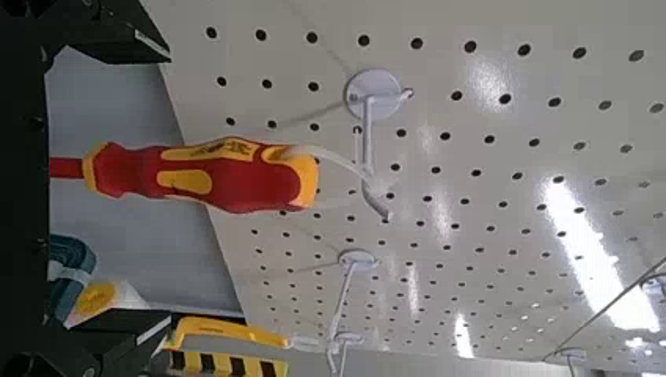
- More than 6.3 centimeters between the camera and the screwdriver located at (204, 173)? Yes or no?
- Yes
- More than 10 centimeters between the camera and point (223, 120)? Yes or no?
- Yes
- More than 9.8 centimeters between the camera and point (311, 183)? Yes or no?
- Yes
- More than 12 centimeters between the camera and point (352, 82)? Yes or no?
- Yes
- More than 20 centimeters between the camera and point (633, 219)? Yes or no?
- Yes
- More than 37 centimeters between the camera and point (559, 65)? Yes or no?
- No
